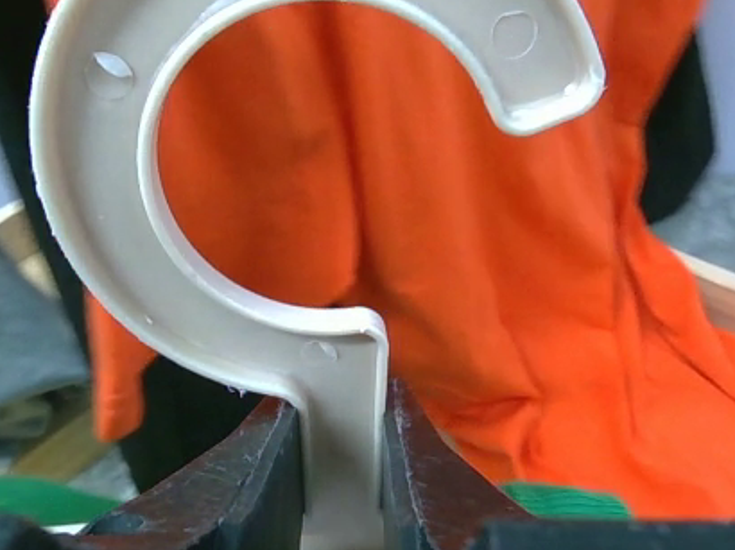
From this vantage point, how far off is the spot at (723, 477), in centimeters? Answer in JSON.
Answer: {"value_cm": 44.3}
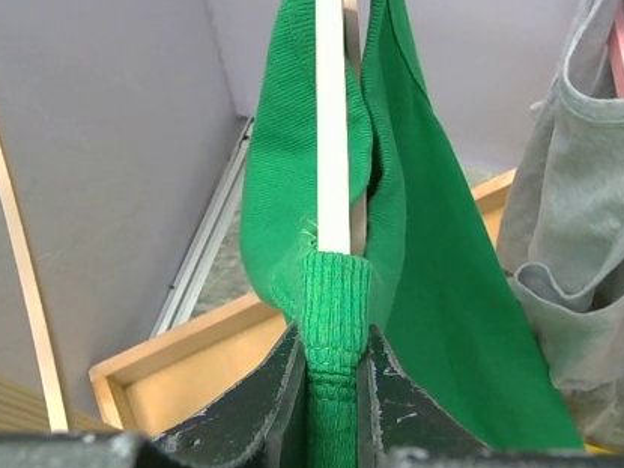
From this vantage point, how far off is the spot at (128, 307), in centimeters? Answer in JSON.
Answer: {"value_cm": 64.8}
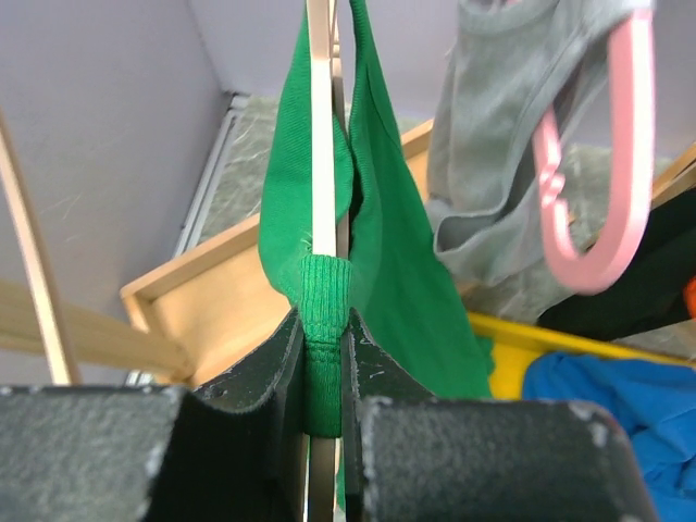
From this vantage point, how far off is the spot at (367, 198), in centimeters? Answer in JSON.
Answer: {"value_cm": 16.6}
